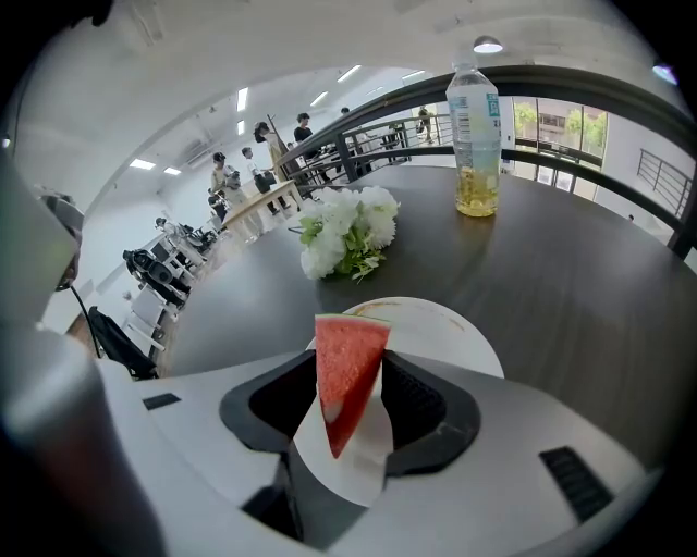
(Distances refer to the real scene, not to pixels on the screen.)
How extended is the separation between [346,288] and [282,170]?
7.880 feet

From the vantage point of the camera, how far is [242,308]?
0.23 metres

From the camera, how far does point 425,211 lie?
0.788ft

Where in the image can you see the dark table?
(566, 286)

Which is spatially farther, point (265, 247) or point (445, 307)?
point (265, 247)

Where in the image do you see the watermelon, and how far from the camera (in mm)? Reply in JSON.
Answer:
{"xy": [354, 347], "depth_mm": 83}

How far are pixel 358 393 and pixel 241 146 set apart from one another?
7.05m

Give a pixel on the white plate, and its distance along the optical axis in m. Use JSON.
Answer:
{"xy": [449, 327], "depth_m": 0.108}

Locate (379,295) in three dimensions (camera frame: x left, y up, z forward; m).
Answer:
(-0.031, -0.021, 0.160)

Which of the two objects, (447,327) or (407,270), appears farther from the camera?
(407,270)

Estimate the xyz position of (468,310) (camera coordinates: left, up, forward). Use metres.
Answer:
(-0.098, -0.030, 0.115)

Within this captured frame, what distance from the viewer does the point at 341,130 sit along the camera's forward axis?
27.24 inches

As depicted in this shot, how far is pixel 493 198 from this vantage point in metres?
0.16

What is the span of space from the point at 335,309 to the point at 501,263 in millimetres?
176

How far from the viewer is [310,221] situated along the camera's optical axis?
7.41 inches

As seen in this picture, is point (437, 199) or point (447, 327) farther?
point (437, 199)

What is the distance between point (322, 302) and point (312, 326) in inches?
1.17

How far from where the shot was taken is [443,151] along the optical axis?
43.1 centimetres

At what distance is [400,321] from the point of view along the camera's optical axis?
0.13 metres

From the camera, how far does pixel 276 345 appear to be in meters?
0.16
